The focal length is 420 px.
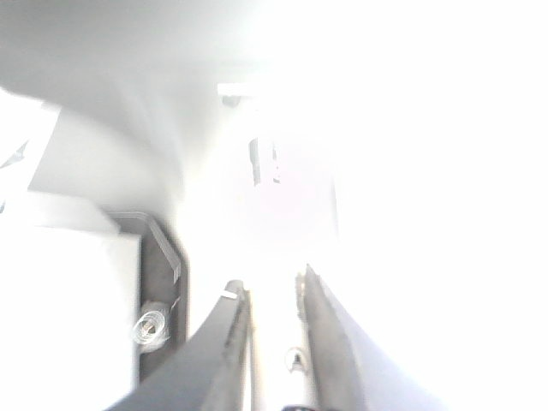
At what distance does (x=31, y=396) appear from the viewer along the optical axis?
1.858 ft

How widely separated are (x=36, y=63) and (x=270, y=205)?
128.6cm

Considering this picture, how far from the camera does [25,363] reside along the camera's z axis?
56.1cm

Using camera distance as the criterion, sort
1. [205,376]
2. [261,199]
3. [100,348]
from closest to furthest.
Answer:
1. [205,376]
2. [261,199]
3. [100,348]

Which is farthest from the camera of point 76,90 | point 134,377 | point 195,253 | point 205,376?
point 76,90

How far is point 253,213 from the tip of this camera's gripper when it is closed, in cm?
2.8

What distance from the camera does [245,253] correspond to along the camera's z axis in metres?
0.114

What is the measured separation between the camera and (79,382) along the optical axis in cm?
66.8

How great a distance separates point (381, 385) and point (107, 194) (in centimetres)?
111.4

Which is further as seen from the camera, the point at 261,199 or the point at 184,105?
the point at 184,105

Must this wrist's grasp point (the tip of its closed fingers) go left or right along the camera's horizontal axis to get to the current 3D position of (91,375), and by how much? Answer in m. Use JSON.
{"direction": "left", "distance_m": 0.299}

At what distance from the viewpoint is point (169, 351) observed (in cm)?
91.2

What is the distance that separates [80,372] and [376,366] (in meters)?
0.726

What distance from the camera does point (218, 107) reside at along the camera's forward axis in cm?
119.6

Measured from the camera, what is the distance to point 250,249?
0.375 ft

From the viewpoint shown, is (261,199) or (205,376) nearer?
(205,376)

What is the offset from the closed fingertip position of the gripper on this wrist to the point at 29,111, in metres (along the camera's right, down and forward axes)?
(-0.232, -0.111, 0.286)

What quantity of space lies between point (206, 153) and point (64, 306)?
0.603m

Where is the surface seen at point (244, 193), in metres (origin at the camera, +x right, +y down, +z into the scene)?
(-0.008, -0.001, 0.118)

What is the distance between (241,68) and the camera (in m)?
1.203

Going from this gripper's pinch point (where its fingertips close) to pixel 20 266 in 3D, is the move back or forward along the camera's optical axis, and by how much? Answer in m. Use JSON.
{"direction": "forward", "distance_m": 0.452}

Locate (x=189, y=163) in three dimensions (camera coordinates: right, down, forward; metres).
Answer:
(-0.223, -0.086, 1.150)

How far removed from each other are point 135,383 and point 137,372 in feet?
0.068

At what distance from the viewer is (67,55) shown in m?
1.186

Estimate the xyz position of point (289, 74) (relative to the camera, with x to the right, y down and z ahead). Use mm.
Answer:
(53, -343, 1200)

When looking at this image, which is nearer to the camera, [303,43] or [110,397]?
[110,397]

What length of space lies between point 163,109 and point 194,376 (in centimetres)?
118.1
